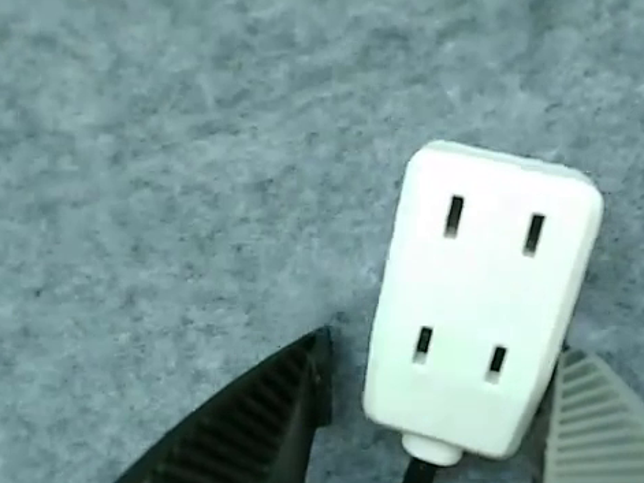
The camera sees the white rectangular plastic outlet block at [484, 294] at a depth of 4 inches.
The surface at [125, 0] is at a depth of 4 inches.
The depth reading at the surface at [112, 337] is 5 inches.
